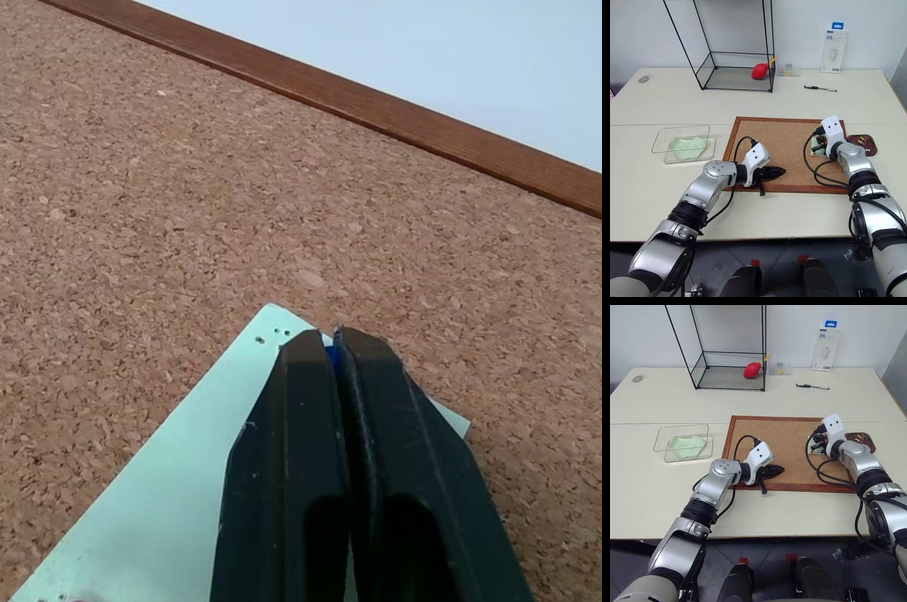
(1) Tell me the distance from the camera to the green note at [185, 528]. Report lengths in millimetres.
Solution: 85
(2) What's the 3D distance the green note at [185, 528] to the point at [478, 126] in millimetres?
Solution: 140
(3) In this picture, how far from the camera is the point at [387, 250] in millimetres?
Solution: 127
